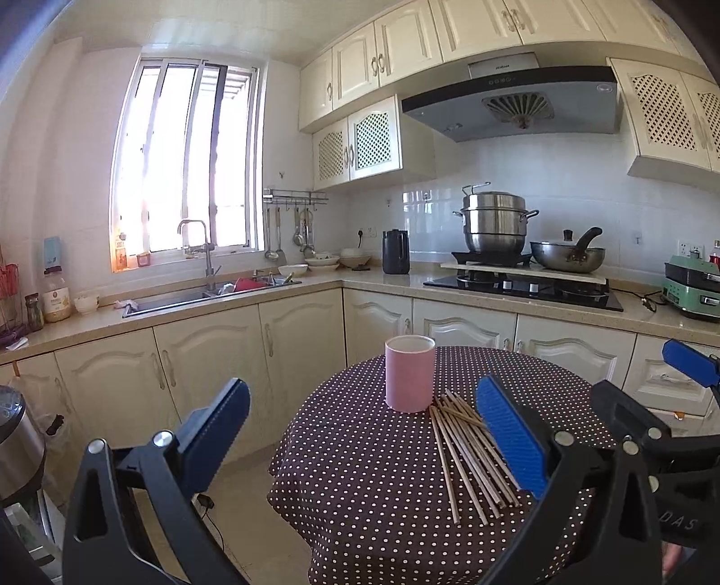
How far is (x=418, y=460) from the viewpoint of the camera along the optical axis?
313mm

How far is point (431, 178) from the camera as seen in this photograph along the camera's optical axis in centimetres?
146.9

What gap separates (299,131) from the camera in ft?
5.296

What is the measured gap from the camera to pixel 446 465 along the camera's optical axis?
11.42 inches

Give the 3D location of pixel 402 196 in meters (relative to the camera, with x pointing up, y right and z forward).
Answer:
(0.670, 0.253, 1.669)

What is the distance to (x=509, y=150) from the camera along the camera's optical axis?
3.664 feet

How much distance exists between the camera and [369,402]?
18.07 inches

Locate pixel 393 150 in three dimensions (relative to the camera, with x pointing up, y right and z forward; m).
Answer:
(0.768, 0.158, 1.257)

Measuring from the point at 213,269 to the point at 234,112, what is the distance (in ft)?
3.568

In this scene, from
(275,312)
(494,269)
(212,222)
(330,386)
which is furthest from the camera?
(212,222)

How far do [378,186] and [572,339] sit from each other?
1.444 meters

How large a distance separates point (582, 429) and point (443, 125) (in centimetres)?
132.4

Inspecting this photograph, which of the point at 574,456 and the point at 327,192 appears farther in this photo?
the point at 327,192

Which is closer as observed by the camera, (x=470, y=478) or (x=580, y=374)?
(x=470, y=478)

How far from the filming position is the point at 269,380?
1095 mm

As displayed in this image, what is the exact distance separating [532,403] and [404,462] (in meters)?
0.258

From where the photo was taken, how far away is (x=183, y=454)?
63 millimetres

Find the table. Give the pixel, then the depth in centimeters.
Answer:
(360, 495), 25.9 centimeters
